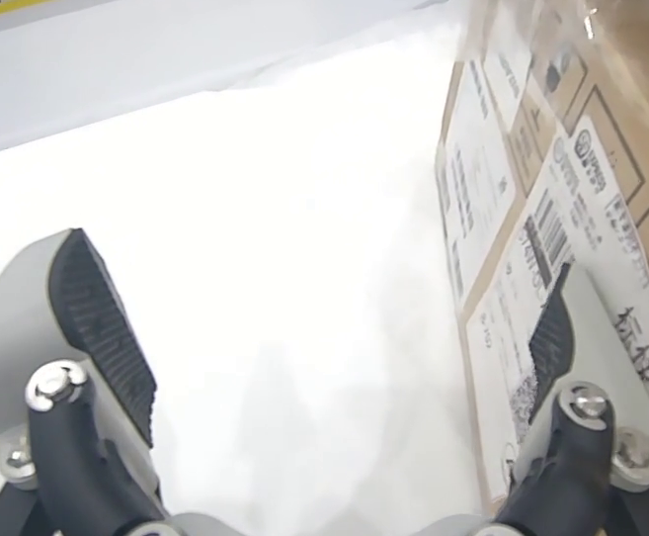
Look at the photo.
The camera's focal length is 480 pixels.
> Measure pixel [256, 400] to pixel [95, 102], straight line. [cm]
147.3 centimetres
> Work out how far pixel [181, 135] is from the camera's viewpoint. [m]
0.328 metres
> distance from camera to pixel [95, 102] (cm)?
140.8 centimetres
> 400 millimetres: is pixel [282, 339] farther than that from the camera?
No
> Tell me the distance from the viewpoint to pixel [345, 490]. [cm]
20.4 centimetres
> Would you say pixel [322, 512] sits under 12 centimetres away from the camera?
No
